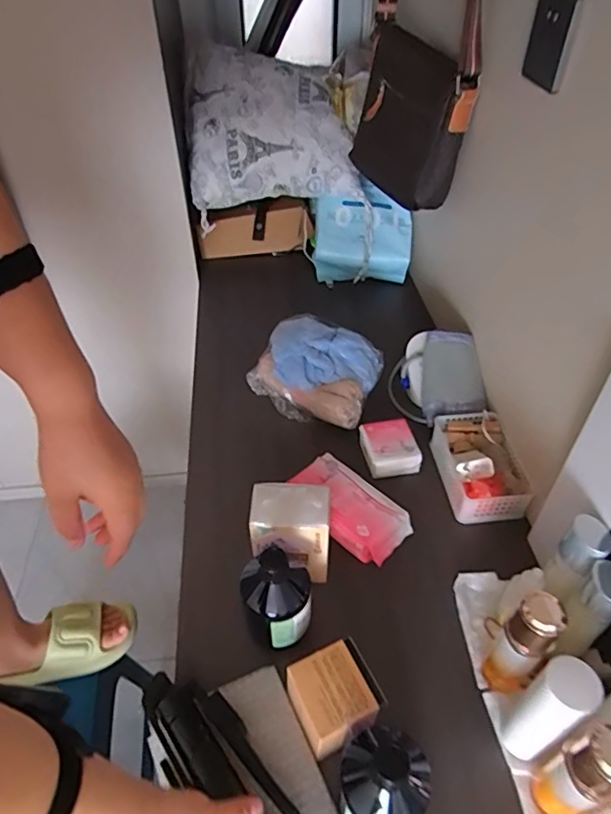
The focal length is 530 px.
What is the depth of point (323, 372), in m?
0.820
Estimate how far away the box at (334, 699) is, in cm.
54.5
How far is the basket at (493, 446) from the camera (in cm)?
75.9
